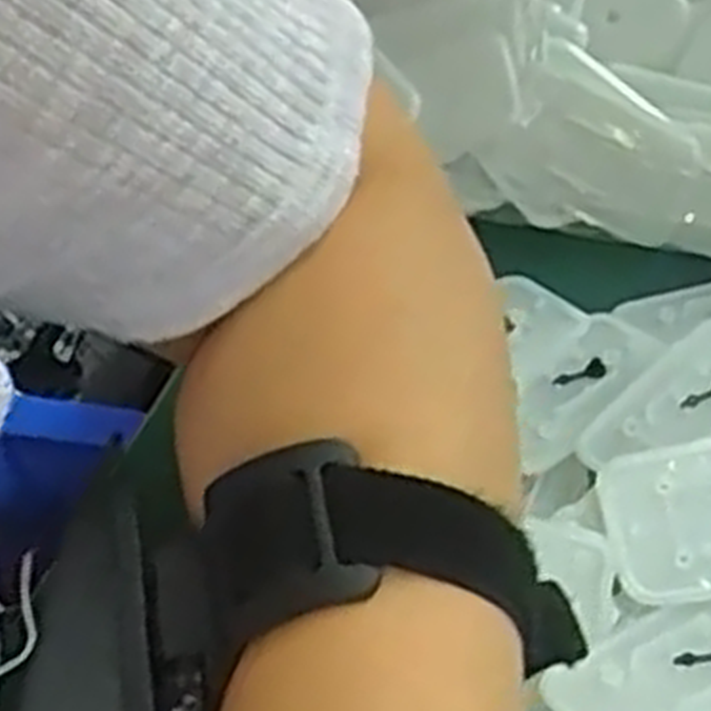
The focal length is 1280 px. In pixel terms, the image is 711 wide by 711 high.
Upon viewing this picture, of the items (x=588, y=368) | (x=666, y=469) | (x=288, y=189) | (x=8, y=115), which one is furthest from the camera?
(x=588, y=368)

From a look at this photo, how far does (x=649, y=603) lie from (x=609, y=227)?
0.144 meters

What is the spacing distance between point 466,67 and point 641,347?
11.6 cm

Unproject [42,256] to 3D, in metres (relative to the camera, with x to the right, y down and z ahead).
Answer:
(-0.060, -0.019, 0.255)

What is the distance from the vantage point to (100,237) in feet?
0.833

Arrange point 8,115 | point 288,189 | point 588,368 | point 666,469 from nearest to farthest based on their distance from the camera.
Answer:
1. point 8,115
2. point 288,189
3. point 666,469
4. point 588,368

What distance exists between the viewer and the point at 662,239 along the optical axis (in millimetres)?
417

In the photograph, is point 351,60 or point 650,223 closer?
point 351,60

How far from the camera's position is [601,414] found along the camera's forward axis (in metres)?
0.365

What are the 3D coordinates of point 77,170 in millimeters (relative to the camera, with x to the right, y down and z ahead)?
(-51, -34, 241)

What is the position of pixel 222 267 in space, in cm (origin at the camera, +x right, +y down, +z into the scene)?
(-2.7, -1.8, 27.0)

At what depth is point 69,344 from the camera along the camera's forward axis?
65.8 cm

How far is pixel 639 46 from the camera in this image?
1.450 feet

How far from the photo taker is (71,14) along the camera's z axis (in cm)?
22.8

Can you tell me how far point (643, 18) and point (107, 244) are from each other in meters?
0.257

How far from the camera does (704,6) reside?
1.371ft

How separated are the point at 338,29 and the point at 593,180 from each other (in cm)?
16.1

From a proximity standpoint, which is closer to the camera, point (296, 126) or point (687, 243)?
point (296, 126)

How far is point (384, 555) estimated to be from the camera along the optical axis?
0.787ft

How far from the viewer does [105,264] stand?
0.862ft

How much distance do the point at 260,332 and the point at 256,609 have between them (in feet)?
0.198

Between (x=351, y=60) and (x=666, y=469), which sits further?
(x=666, y=469)
